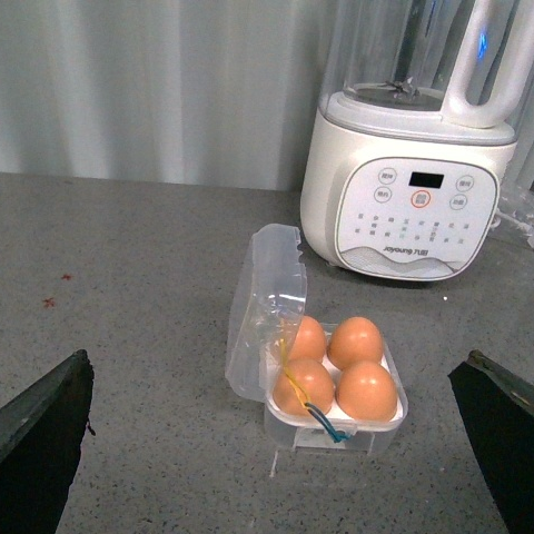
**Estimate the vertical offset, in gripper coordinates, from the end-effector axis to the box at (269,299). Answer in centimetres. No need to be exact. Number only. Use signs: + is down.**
6

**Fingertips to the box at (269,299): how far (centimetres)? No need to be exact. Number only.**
13

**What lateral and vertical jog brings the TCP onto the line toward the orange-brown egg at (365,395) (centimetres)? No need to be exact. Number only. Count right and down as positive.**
(8, 14)

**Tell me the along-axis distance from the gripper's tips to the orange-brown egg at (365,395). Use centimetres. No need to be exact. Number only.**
13

